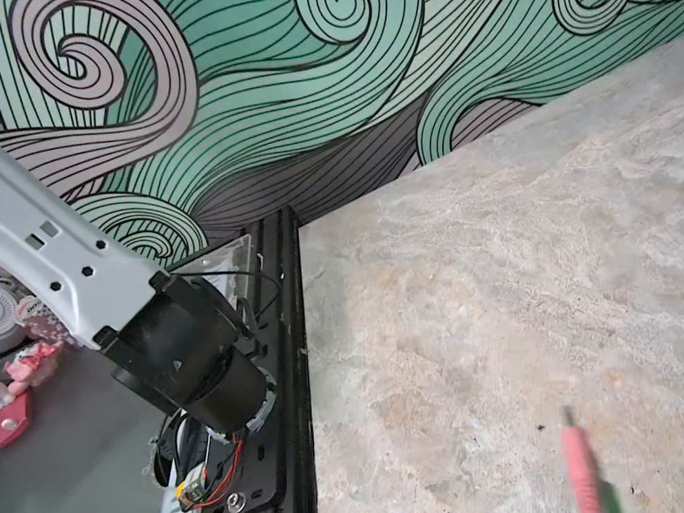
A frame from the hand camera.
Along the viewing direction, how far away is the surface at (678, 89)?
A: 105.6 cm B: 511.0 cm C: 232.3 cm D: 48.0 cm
D
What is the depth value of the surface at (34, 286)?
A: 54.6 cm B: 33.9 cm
B
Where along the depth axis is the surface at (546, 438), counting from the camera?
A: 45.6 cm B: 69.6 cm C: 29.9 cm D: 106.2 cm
C
